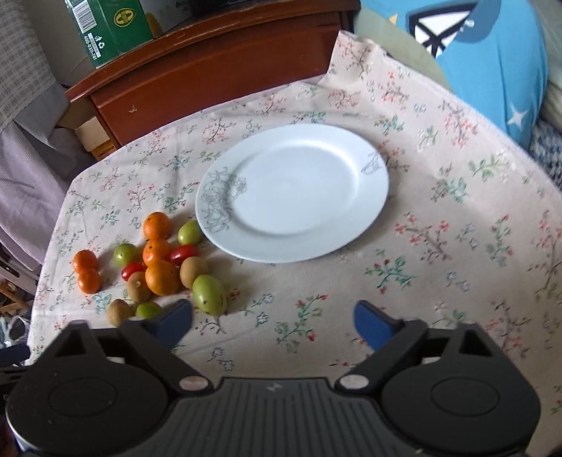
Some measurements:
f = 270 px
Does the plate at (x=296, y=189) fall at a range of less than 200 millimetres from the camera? No.
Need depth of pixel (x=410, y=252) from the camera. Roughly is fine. 22 centimetres.
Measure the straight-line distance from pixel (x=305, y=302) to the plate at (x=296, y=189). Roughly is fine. 12 centimetres.
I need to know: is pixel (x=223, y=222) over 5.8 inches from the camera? Yes.
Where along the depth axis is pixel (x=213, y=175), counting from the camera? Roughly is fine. 31 centimetres.
